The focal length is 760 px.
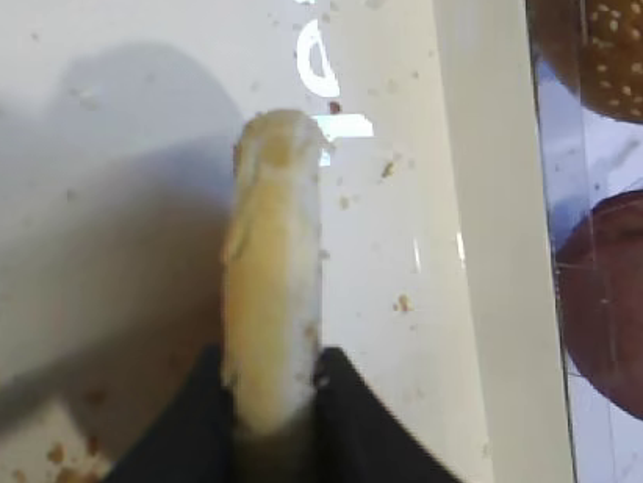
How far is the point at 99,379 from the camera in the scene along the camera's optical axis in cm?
15.1

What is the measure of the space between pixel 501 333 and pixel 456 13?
9.9cm

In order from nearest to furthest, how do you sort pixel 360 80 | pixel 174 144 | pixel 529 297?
1. pixel 174 144
2. pixel 360 80
3. pixel 529 297

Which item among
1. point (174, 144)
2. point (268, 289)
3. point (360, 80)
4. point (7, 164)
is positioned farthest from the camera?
point (360, 80)

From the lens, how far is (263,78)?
176 millimetres

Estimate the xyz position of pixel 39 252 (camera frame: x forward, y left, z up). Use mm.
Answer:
(139, 52, -2)

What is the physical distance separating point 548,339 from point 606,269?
3.0 centimetres

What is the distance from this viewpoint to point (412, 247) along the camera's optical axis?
0.222 meters

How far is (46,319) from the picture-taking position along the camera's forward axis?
14.1 centimetres

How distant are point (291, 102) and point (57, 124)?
61mm

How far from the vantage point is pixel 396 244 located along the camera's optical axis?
0.711 feet

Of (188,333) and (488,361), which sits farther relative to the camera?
(488,361)

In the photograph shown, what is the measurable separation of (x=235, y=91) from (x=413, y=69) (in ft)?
0.218

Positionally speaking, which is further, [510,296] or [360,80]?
[510,296]

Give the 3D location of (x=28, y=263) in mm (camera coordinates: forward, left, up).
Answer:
(138, 54, -4)

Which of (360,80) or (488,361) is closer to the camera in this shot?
(360,80)

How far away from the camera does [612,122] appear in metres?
0.320

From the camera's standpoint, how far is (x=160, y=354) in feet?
0.527

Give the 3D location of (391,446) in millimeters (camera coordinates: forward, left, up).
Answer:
(87, -8, -23)

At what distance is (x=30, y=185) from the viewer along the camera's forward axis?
137mm

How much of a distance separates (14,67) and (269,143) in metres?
0.058

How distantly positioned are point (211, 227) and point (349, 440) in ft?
0.290

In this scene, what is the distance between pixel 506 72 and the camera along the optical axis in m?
0.219
